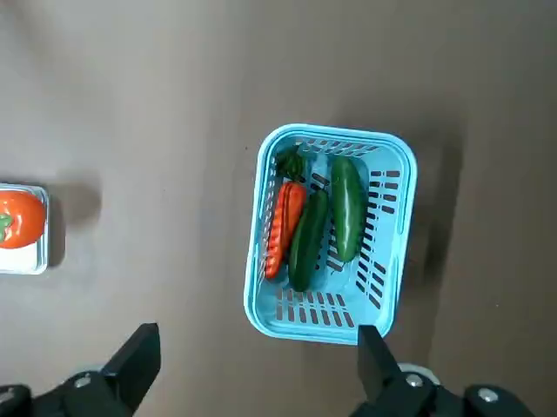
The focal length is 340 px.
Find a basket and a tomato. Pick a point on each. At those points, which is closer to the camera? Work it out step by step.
Basket: at (331, 230), depth ≈ 57.8 cm
Tomato: at (20, 220), depth ≈ 47.6 cm
Comparison: 47.6 < 57.8
Closer to the camera: tomato
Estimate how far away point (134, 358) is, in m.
0.114
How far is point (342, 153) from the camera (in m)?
0.530
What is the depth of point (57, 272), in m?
0.580
